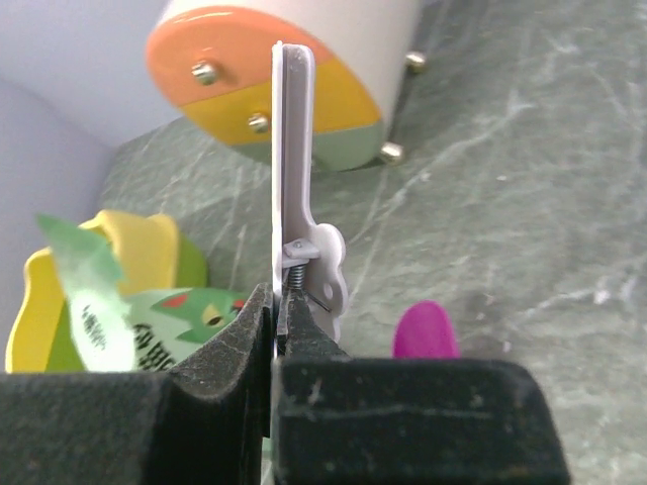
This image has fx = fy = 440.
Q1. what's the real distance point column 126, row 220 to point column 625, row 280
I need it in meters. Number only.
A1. 0.496

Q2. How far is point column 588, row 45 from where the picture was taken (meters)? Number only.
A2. 0.413

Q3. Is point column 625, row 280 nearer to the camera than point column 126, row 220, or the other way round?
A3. point column 625, row 280

